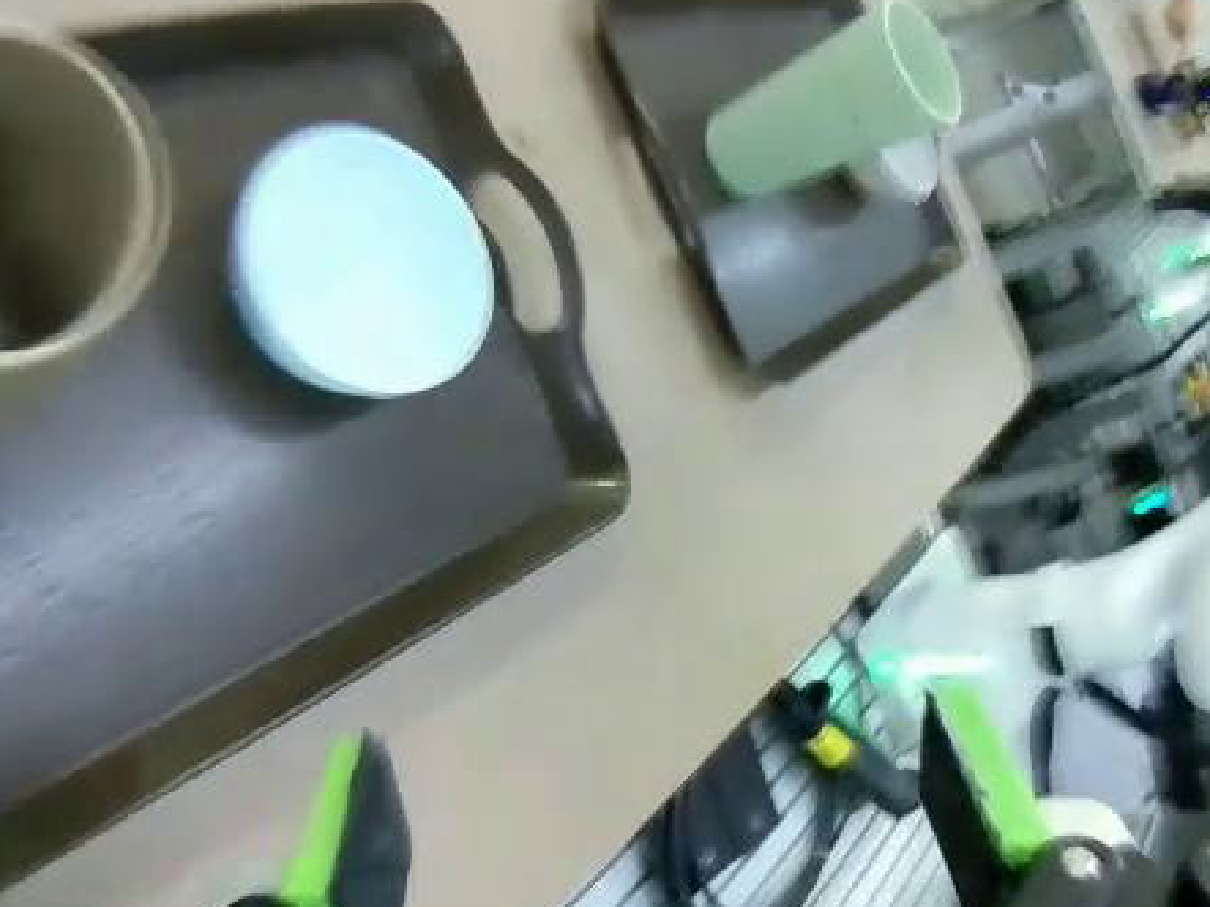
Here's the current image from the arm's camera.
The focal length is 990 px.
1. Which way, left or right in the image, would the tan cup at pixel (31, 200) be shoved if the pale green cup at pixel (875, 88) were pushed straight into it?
left
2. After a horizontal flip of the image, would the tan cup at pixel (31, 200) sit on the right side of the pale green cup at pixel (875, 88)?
yes
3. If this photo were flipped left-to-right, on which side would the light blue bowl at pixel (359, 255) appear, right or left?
right
